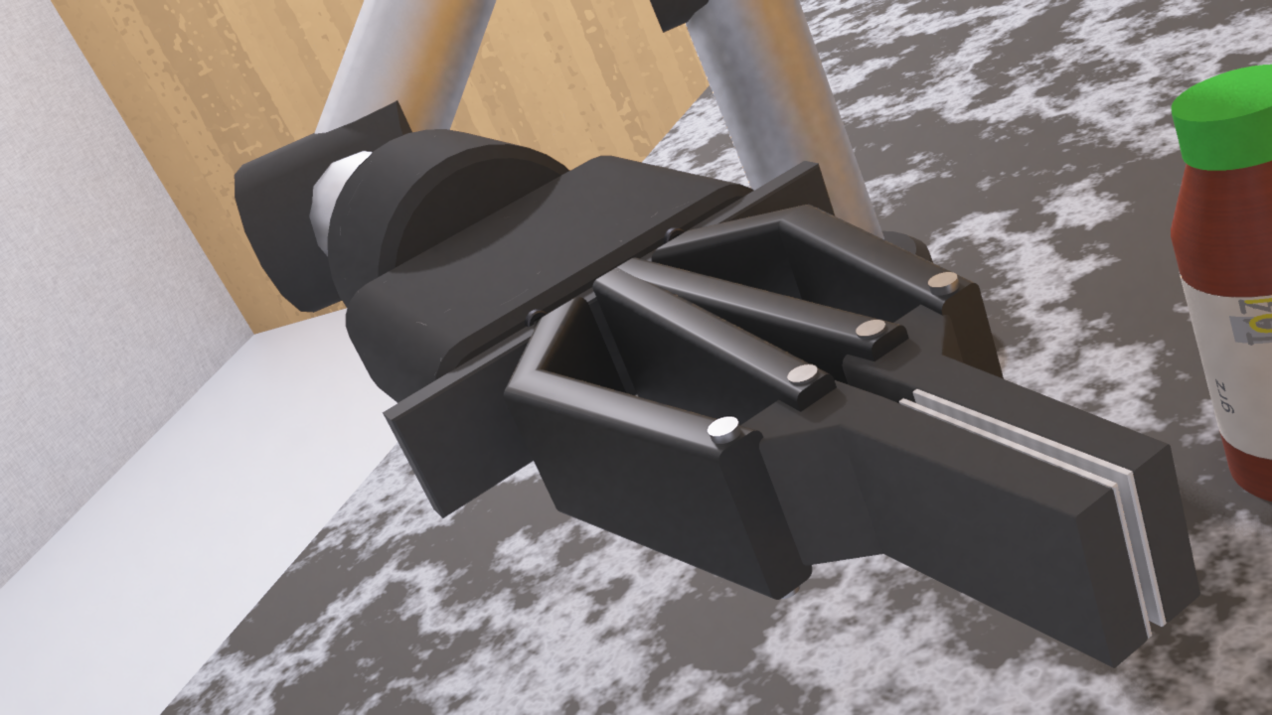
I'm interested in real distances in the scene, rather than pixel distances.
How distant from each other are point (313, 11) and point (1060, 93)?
8.694 ft

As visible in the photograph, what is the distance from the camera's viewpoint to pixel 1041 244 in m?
0.52

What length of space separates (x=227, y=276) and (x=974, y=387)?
355.0cm

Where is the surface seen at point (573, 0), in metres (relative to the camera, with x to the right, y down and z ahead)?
(-0.137, -0.790, 2.834)

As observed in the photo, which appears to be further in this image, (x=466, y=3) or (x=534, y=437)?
(x=466, y=3)

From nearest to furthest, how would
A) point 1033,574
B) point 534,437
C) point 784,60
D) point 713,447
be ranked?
point 1033,574, point 713,447, point 534,437, point 784,60

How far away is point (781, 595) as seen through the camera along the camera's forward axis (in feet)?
0.63

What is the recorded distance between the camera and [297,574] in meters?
0.54

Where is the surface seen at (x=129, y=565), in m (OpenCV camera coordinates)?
(-1.014, 0.417, 2.567)

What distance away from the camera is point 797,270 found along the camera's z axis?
0.24 meters

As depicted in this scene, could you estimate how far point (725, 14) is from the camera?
0.43 meters

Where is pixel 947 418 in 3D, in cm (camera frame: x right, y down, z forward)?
(4.2, 0.8, 17.2)

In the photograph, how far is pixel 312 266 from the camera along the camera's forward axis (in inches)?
15.50

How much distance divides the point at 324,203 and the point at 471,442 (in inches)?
6.25

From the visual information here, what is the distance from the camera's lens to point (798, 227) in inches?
9.36

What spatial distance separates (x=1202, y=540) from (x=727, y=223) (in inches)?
6.98

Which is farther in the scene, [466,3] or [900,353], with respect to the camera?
[466,3]

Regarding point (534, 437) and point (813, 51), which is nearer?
point (534, 437)

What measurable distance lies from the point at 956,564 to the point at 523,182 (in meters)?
0.17

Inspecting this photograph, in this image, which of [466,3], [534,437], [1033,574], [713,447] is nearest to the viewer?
[1033,574]

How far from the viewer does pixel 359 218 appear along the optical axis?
0.32 meters

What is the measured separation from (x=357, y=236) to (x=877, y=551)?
17.3 cm

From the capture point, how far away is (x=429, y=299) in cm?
27.1
